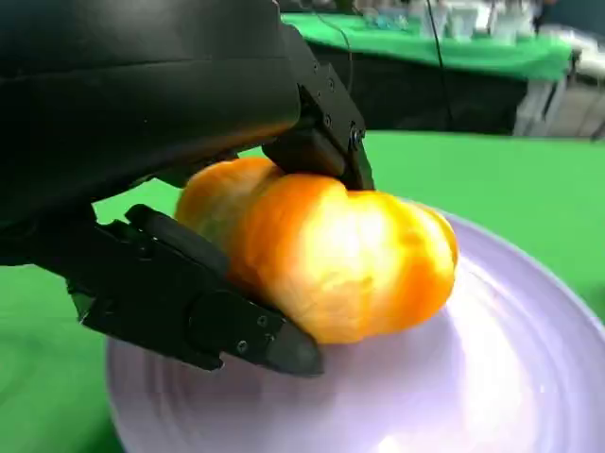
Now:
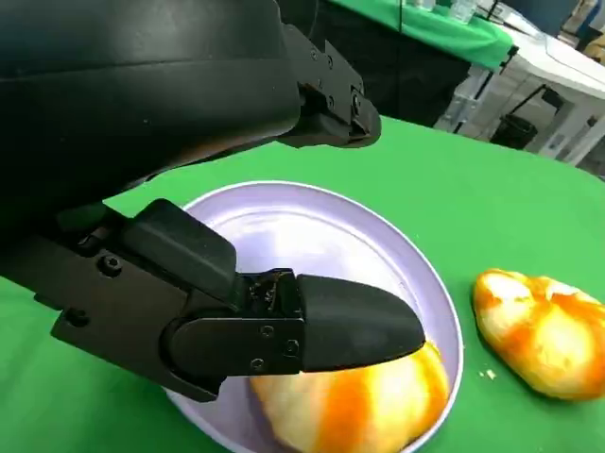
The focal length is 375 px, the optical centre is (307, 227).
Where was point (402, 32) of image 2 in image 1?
[443, 65]
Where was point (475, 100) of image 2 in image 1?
[543, 117]
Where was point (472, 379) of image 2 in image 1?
out of view
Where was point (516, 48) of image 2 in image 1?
[578, 52]
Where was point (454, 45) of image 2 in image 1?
[503, 65]
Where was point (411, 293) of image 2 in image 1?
[520, 304]
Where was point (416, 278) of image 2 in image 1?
[522, 283]
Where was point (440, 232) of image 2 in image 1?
[540, 232]
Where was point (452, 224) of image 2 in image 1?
[555, 222]
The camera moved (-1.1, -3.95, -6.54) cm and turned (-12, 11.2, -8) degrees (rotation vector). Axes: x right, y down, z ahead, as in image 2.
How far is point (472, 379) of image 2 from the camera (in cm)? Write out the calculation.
Match in image 1: out of view, so can't triangulate
Depth ≈ 24.0 cm
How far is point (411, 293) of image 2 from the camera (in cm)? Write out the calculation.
Match in image 1: (520, 304)
Lens distortion: small
Without the rotation = (520, 304) rotated by (12, -11.2, 8) degrees = (422, 242)
Shift in y = 242 - 293 = -51 px
Pixels from centre = 242 - 227 = 15 px
Depth = (focal length × move down - pixels from centre × move ahead) / shift = (375 × (-3.95) - 15 × (-6.54)) / (-51) = (-1481.25 - (-98.1)) / (-51) = -1383.15 / (-51) = 27.1 cm
